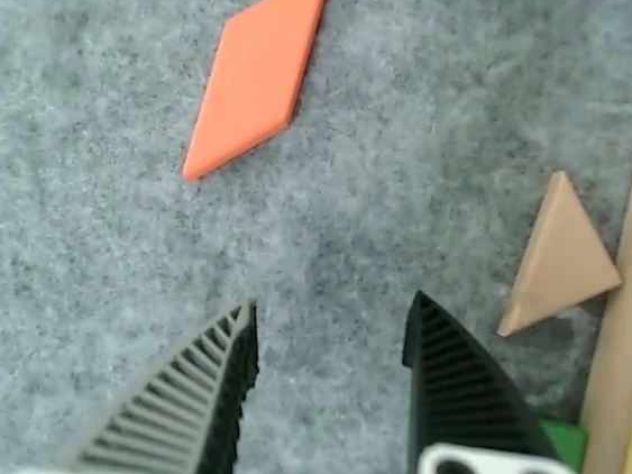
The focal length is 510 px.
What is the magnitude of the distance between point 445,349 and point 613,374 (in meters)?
0.06

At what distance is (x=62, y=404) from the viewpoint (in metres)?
0.15

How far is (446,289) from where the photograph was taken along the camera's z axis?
14.2cm

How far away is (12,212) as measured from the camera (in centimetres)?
15.6

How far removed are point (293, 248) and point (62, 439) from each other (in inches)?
3.63

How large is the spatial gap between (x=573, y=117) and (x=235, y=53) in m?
0.09

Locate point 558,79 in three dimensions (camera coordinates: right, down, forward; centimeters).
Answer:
(6.6, -4.3, 13.9)

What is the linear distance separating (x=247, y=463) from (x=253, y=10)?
129 mm

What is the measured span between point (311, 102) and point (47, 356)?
4.34 inches

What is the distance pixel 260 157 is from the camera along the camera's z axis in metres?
0.15

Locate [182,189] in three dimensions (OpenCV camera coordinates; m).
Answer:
(-0.040, -0.014, 0.151)

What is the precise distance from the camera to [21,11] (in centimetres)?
15.9

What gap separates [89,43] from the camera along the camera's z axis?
0.510 ft

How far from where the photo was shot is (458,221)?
142 millimetres

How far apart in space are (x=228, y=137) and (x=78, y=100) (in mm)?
51

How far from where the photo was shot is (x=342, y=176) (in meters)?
0.14

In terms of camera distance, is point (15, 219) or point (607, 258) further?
point (15, 219)

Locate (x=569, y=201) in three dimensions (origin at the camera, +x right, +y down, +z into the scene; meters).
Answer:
(0.067, -0.009, 0.136)

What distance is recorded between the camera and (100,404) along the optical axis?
152 millimetres
